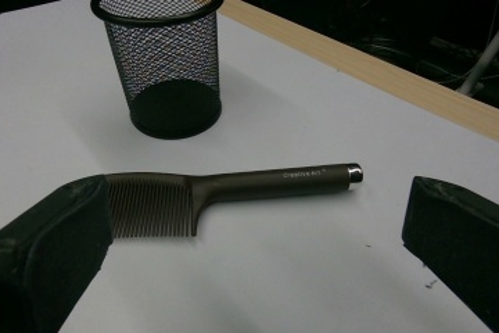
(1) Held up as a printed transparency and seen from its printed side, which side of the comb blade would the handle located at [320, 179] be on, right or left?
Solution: right
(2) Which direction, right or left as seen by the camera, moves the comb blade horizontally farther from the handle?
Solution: left
